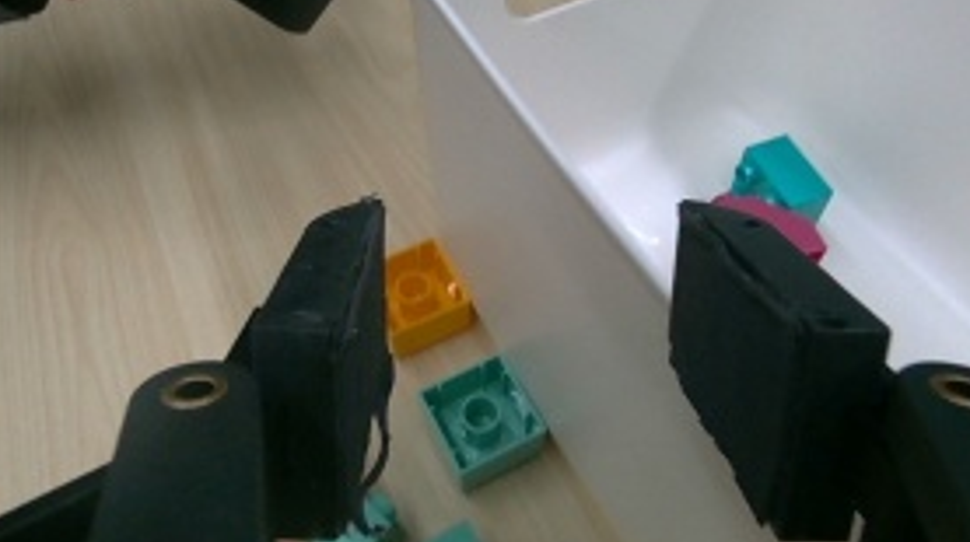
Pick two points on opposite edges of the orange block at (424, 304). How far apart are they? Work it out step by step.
Real size ≈ 3.8 cm
Opposite edges: (402, 249), (440, 343)
Size in the image = √((440 − 402)² + (343 − 249)²) = 101 px
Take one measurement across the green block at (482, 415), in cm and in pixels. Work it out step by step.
Real size ≈ 3.4 cm
Opposite edges: (461, 372), (508, 465)
Size in the image = √((508 − 461)² + (465 − 372)²) = 104 px
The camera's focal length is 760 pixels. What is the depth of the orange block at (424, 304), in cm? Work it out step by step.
Distance from the camera = focal length × real size ÷ size in the image = 760 × 3.8 ÷ 101 = 28.6 cm
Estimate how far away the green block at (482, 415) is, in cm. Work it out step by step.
Distance from the camera = focal length × real size ÷ size in the image = 760 × 3.4 ÷ 104 = 24.8 cm
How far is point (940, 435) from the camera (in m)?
0.061
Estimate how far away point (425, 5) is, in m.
0.183
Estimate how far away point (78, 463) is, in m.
0.261
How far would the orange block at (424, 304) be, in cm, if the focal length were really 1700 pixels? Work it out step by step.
Distance from the camera = focal length × real size ÷ size in the image = 1700 × 3.8 ÷ 101 = 64.0 cm
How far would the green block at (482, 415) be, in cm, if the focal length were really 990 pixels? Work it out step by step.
Distance from the camera = focal length × real size ÷ size in the image = 990 × 3.4 ÷ 104 = 32.4 cm
